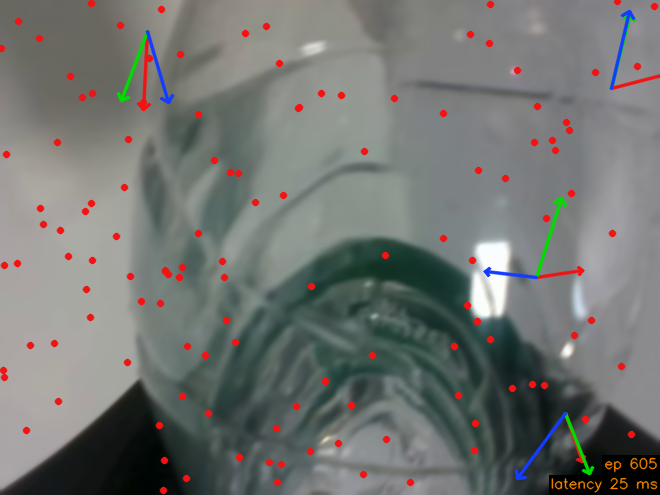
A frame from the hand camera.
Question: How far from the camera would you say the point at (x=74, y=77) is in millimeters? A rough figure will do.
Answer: 207

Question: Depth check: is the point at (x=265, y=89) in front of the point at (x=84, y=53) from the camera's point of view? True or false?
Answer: false

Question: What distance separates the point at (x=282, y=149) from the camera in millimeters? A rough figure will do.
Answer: 268

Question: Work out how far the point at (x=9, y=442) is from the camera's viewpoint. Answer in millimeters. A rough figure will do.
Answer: 226

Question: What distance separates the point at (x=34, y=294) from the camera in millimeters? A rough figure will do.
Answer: 220

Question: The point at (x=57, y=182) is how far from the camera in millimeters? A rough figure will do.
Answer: 214

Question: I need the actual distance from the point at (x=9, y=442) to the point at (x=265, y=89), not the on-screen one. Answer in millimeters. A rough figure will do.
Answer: 167

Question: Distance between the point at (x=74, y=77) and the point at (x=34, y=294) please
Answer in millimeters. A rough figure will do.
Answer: 75

